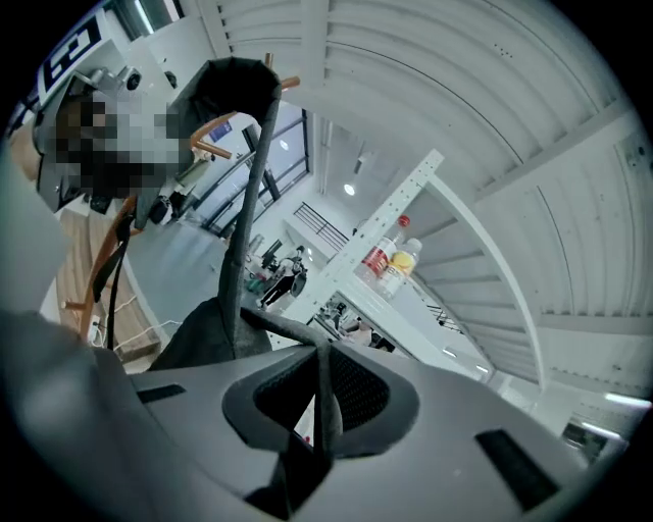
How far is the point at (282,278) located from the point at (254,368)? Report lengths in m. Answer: 3.04 metres
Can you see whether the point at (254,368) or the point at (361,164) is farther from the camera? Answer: the point at (361,164)
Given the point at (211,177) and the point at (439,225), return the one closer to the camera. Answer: the point at (439,225)
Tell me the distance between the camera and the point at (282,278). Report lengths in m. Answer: 2.97 metres
